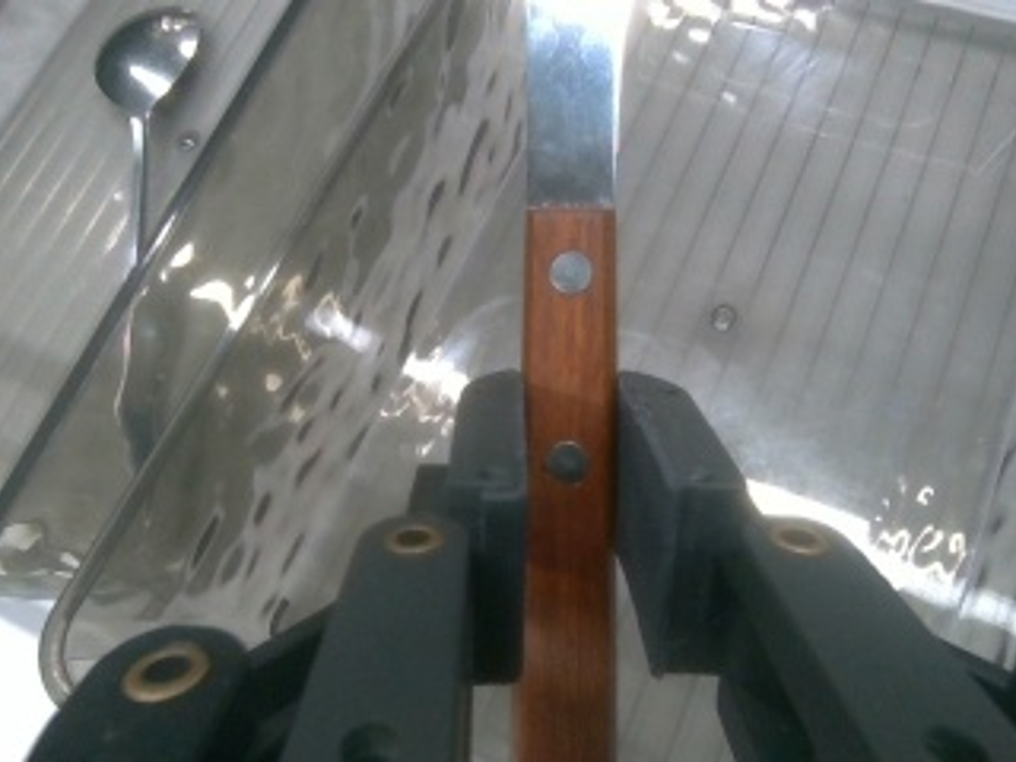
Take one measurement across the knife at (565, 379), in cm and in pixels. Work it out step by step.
Real span ≈ 1.1 cm
Endpoints: (525, 379), (614, 381)
Span in pixels = √((614 − 525)² + (381 − 379)²) = 89 px
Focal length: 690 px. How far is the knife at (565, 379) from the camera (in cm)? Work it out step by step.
Depth = focal length × real span / span in pixels = 690 × 1.1 / 89 = 8.5 cm
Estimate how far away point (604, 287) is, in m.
0.082
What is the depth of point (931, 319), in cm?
18.2
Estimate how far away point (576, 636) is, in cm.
8.5
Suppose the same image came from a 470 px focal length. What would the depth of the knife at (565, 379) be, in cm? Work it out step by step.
Depth = focal length × real span / span in pixels = 470 × 1.1 / 89 = 5.8 cm
